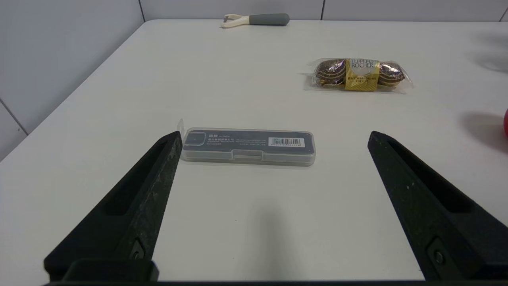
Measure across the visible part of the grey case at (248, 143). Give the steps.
Actual size ≈ 4.1 cm
Edge pixels: (248, 163), (249, 129)
Size in the image = sqrt((249 - 248)^2 + (163 - 129)^2) = 34 px
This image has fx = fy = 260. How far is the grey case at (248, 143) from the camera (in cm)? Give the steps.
Depth = focal length * actual size / size in the image = 260 * 4.1 / 34 = 31.4 cm
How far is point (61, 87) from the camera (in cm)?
42.2
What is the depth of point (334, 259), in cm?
21.6
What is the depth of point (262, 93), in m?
0.394
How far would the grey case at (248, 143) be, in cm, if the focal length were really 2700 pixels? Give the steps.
Depth = focal length * actual size / size in the image = 2700 * 4.1 / 34 = 325.6 cm
